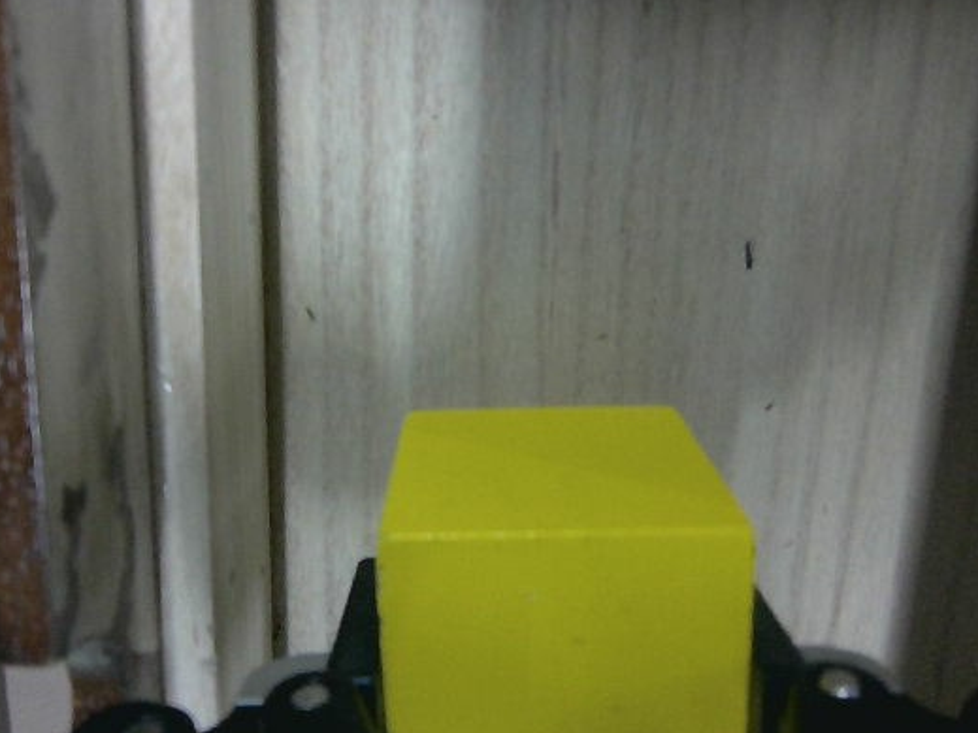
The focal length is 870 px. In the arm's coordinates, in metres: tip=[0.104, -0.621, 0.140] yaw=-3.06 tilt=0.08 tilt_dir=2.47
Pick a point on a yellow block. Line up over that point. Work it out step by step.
Yellow block: at (568, 551)
Where the gripper would land: (545, 603)
Gap right in the picture ≈ -0.002 m
Gap up in the picture ≈ 0.029 m
Picture right, in the arm's axes = (cos(yaw), sin(yaw)) = (cos(-3.06), sin(-3.06)) = (-0.997, -0.082)
Picture up, in the arm's axes = (-sin(yaw), cos(yaw)) = (0.082, -0.997)
Move = gap right * picture right + gap up * picture up = -0.002 * (-0.997, -0.082) + 0.029 * (0.082, -0.997) = (0.004, -0.029) m
Goal = tip + move = (0.104, -0.621) + (0.004, -0.029) = (0.108, -0.650) m
Length of the move = sqrt(0.004^2 + (-0.029)^2) = 0.029 m
Lined up before moving (within 0.02 m)? 0.029 >= 0.02, so no
